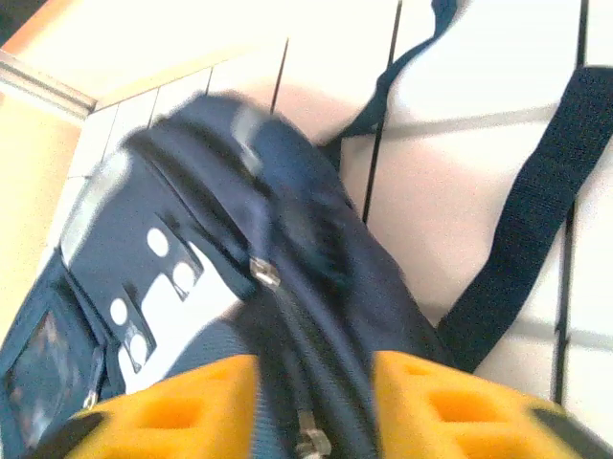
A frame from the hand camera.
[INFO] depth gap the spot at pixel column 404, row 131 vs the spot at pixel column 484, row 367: 5.4 centimeters
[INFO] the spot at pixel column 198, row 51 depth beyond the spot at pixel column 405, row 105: 16.9 centimeters
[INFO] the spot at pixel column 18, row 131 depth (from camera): 55.1 centimeters
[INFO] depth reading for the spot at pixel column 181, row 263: 22.1 centimeters
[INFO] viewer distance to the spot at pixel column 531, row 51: 18.6 centimeters
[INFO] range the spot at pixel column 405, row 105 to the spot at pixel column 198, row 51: 26.6 centimeters
